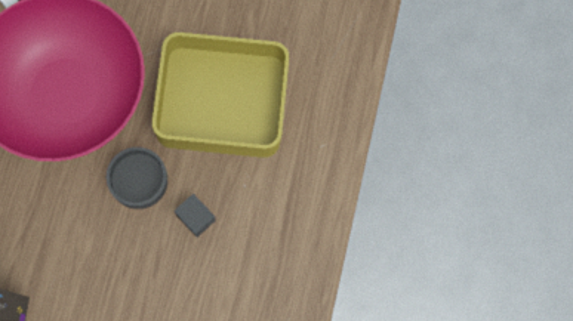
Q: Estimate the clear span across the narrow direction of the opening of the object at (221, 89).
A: 111 mm
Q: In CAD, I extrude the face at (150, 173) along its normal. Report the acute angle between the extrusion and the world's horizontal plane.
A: 90°
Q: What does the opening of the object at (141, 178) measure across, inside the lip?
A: 56 mm
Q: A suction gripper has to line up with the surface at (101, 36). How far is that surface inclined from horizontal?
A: 44°
